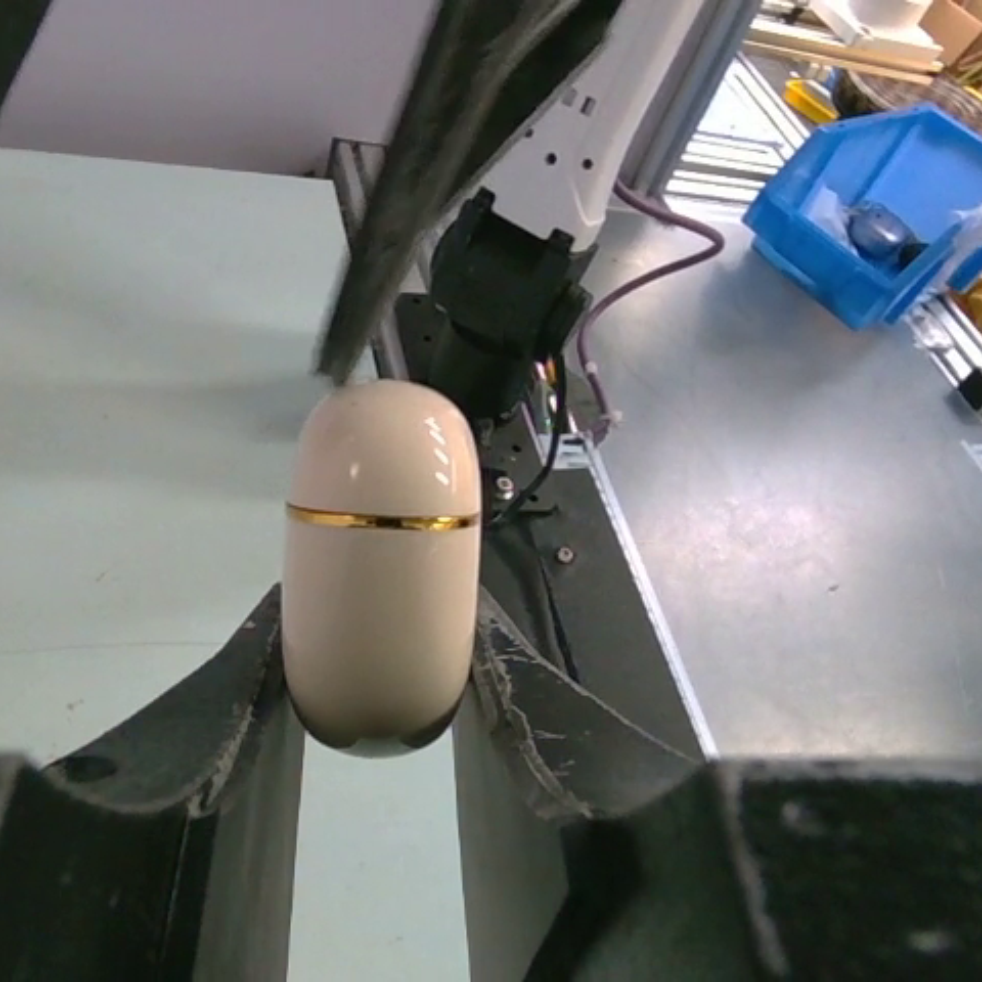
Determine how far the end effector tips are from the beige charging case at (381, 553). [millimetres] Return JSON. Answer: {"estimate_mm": 59}
